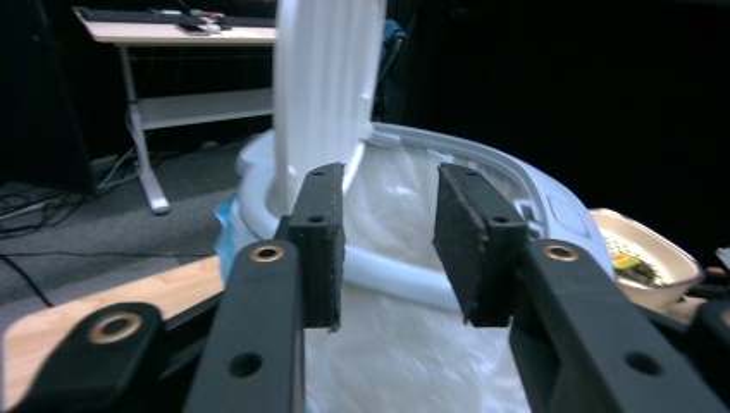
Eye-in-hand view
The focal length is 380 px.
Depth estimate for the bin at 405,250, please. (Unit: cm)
~36.1 cm
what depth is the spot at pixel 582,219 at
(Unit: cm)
~22.8 cm
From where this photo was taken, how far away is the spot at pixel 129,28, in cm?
~133.9 cm
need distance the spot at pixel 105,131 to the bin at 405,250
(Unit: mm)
~1992 mm
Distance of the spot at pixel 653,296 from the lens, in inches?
~15.3 in
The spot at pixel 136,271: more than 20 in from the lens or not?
yes
